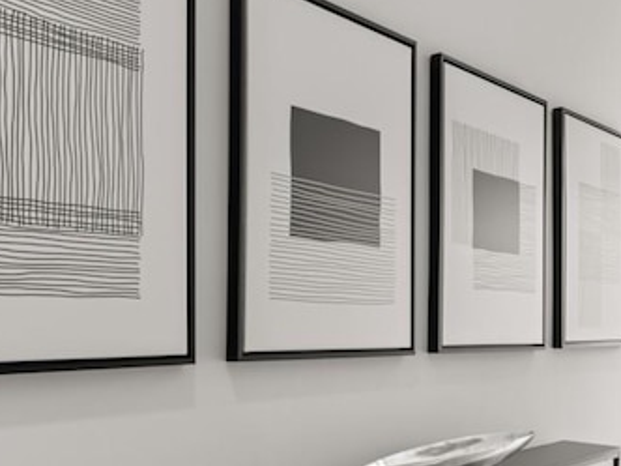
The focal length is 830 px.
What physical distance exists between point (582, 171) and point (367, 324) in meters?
1.29

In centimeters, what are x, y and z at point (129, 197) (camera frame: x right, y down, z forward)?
(-32, -6, 153)

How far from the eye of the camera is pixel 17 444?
1369 millimetres

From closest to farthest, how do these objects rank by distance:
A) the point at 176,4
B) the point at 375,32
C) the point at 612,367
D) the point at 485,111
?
1. the point at 176,4
2. the point at 375,32
3. the point at 485,111
4. the point at 612,367

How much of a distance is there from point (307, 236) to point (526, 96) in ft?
3.63

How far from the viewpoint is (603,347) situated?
2.99 metres

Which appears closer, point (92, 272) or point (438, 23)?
point (92, 272)

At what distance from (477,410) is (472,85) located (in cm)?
93

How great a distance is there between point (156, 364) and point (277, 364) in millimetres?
344

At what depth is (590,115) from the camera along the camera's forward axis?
3.02m

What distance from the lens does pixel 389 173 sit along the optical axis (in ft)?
6.79

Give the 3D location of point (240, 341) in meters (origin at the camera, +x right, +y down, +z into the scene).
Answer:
(-0.14, 0.22, 1.69)

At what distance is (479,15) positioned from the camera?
98.7 inches

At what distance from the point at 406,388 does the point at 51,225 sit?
3.48 feet

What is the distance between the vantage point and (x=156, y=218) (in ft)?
5.14

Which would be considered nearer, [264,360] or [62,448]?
[62,448]

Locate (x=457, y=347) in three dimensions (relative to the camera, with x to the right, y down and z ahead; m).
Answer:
(0.41, 0.31, 2.26)

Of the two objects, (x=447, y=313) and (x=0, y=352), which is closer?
(x=0, y=352)

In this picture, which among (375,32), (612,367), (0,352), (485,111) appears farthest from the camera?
(612,367)

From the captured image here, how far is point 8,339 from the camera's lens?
1.34 m

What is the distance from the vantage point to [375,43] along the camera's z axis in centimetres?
206

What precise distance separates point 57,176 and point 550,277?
5.80 feet

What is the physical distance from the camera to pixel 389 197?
81.4 inches
